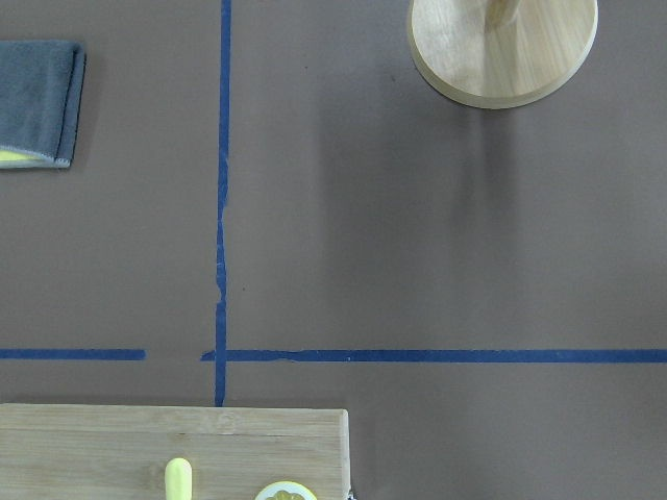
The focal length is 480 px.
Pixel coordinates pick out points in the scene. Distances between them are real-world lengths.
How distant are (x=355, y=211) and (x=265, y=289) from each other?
10.3 centimetres

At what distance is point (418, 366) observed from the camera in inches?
15.33

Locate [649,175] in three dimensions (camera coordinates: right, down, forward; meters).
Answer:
(0.244, -0.056, 0.372)

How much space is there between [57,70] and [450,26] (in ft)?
1.215

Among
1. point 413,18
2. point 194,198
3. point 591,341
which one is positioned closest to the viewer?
point 591,341

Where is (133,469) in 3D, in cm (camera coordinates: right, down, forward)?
(-17.0, 18.8, 40.8)

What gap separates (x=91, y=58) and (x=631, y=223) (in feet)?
1.673

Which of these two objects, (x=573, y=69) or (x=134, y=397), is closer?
(x=573, y=69)

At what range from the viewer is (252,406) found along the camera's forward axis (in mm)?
411

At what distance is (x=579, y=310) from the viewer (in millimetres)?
371

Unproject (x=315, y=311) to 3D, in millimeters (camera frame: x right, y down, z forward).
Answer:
(-17, 54, 409)

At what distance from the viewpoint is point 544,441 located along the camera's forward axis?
0.367 m

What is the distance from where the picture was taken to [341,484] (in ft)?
1.232

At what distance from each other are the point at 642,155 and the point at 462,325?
0.632 feet

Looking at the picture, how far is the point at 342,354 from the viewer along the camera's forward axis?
401 mm

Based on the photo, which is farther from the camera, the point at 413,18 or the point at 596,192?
the point at 413,18

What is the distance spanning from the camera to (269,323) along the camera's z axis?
41.6cm

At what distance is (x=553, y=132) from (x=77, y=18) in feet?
1.534

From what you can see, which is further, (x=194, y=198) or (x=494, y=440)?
(x=194, y=198)

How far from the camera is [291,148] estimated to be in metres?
0.428

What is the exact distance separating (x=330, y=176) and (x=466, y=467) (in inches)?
10.23

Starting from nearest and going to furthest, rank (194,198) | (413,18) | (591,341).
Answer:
(591,341)
(413,18)
(194,198)

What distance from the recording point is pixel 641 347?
1.185 feet
